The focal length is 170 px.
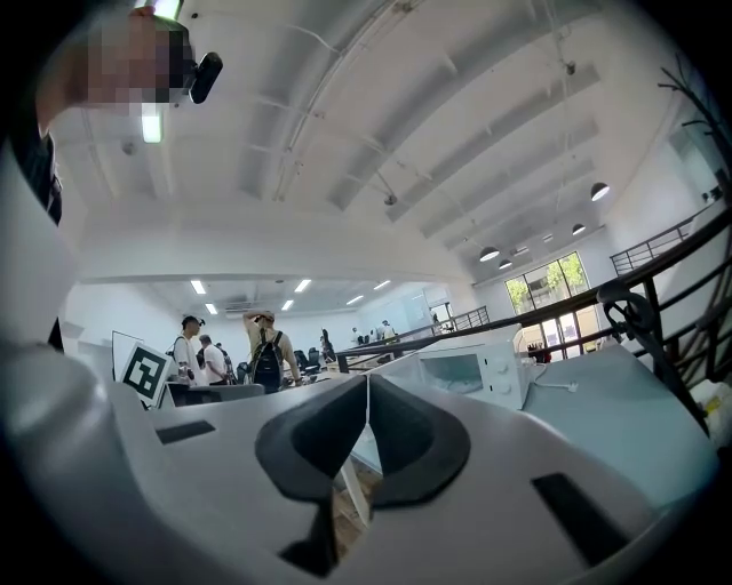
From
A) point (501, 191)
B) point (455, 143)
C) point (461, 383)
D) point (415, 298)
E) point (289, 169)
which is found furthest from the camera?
point (415, 298)

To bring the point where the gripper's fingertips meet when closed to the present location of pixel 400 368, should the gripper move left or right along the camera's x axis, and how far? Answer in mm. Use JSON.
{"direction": "right", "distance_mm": 143}

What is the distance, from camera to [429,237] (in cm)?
452.2

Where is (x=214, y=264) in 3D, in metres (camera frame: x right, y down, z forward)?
(-1.902, -0.340, 1.694)

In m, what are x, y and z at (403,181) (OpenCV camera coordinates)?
(0.641, -2.098, 2.903)

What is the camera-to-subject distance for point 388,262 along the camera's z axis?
137.58 inches

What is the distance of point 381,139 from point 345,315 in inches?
180.22

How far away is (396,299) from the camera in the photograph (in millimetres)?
5479

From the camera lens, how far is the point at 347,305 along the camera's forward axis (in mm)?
5427

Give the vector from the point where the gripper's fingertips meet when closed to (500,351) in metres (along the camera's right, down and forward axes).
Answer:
(0.425, 0.136, 0.351)

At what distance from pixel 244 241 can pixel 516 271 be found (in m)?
7.08

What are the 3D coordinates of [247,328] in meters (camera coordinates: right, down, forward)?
(-1.265, 0.380, 1.564)

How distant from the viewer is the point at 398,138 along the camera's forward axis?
75.77 inches

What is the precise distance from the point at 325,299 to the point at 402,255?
2781mm

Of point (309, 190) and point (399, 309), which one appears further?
point (399, 309)

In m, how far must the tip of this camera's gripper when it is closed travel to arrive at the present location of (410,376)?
0.71

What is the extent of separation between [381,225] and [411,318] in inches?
113.85

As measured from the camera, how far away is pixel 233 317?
440.9 cm

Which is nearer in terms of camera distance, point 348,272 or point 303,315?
point 348,272

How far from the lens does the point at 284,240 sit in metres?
2.33

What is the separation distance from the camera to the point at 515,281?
466.5 centimetres

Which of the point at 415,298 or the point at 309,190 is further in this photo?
the point at 415,298

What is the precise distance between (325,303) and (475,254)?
5.32 meters

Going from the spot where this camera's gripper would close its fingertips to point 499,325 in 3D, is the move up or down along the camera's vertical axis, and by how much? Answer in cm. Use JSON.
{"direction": "down", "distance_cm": 13.5}

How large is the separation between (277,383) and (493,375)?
5.683 feet

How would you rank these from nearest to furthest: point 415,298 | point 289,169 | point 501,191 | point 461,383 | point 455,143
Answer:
point 461,383
point 289,169
point 455,143
point 501,191
point 415,298

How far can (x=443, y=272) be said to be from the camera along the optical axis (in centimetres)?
464.9
